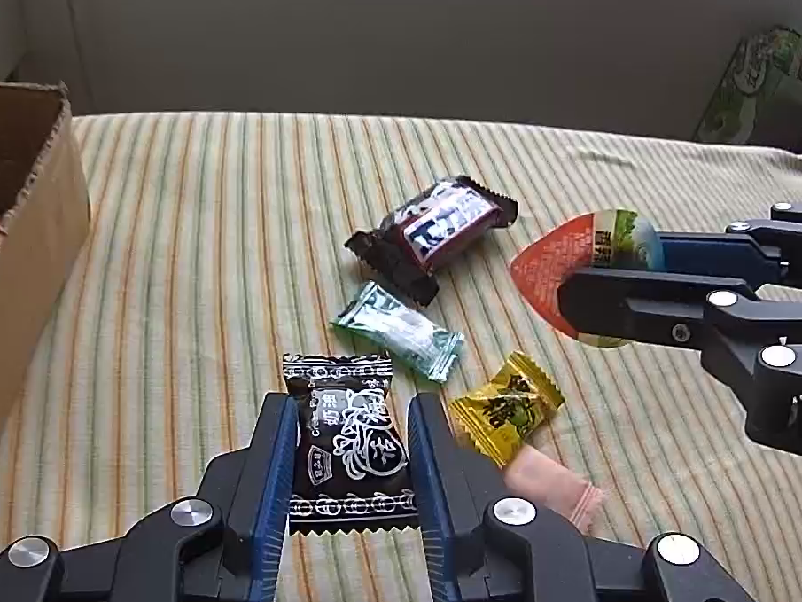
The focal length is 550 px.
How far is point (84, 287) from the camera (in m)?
0.197
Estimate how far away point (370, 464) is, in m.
0.111
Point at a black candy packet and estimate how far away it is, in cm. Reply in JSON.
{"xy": [350, 465], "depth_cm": 11.1}
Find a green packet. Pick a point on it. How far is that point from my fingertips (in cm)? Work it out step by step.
Where the fingertips would meet: pixel (351, 410), depth ~ 13.1 cm
Green packet: pixel (379, 316), depth ~ 20.0 cm
Ahead = object depth - fingertip depth = 20.0 - 13.1 = 6.9 cm
Right of the fingertips ~ 1.0 cm
Down from the fingertips ~ -1.7 cm
Straight-line distance = sqrt(ahead**2 + right**2 + down**2) = sqrt(6.9**2 + 1.0**2 + (-1.7)**2) = 7.2 cm
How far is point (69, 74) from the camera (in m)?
0.599
